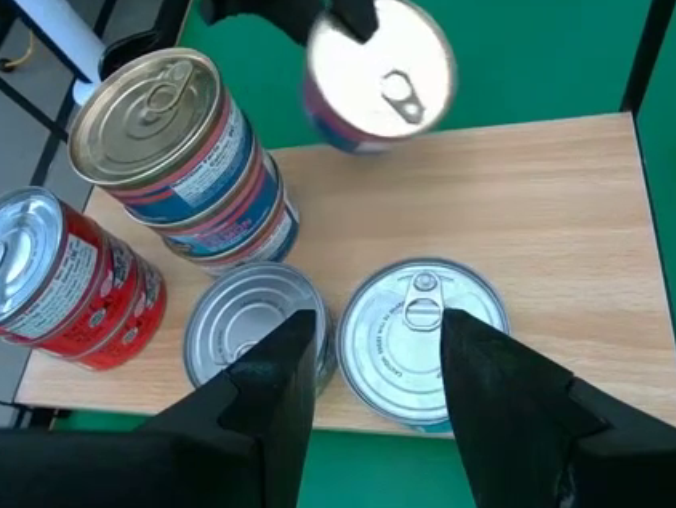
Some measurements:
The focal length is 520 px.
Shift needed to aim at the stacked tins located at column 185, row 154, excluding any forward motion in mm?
Shift 78 millimetres left and 14 millimetres up.
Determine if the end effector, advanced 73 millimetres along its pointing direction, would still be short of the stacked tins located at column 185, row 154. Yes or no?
Yes.
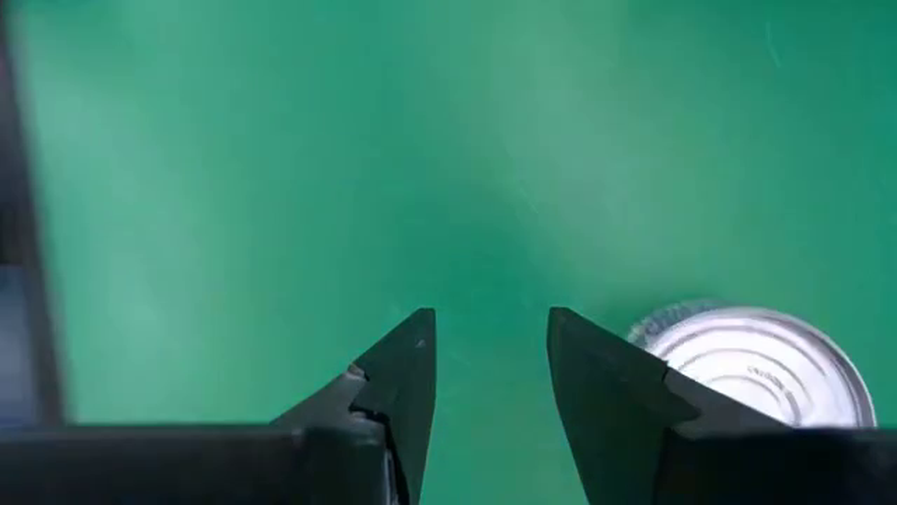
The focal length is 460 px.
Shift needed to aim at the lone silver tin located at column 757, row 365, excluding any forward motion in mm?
Shift 104 millimetres right and 42 millimetres down.
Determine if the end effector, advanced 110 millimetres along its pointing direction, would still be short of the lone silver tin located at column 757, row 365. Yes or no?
No.
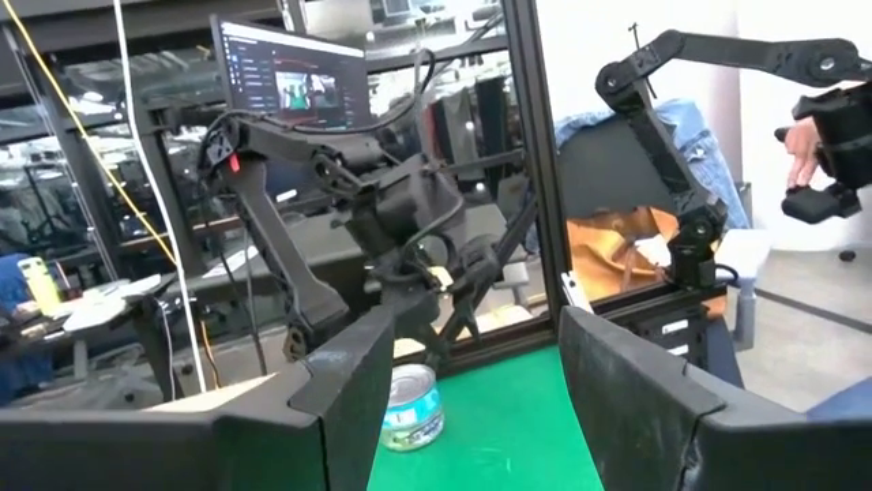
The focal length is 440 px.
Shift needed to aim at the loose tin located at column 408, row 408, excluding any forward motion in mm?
Shift 47 millimetres left and 277 millimetres down.
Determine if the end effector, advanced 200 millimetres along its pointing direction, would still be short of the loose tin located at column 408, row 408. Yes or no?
Yes.
